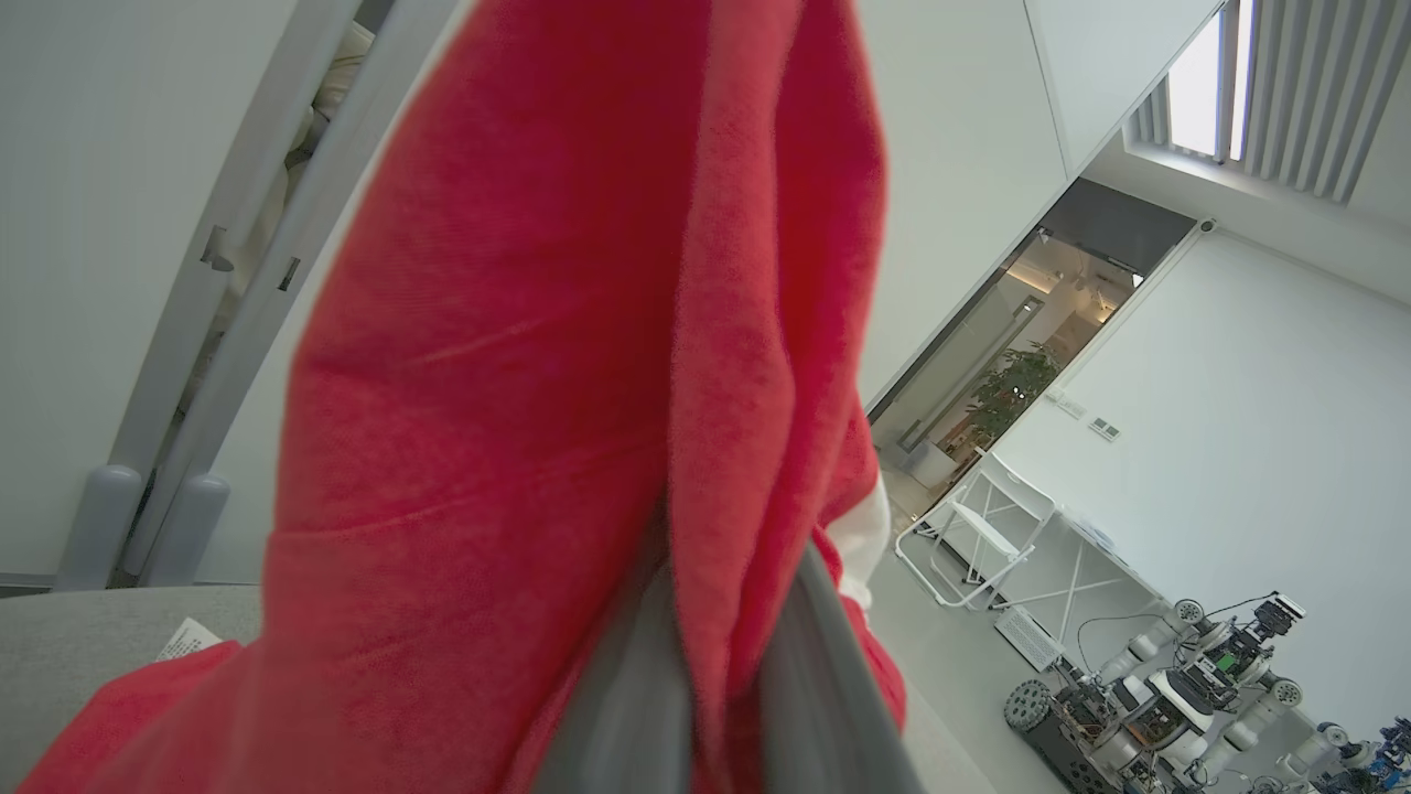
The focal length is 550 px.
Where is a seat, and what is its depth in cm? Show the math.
Location: (992, 475)
Edge pixels: (942, 498), (1013, 569)
Apparent size = sqrt((1013 - 942)^2 + (569 - 498)^2) = 100 px
Actual size ≈ 53.6 cm
Distance from the camera = focal length * actual size / apparent size = 550 * 53.6 / 100 = 294.8 cm
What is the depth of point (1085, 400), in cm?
311.2
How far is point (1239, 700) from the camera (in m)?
1.697
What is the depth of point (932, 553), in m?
3.264
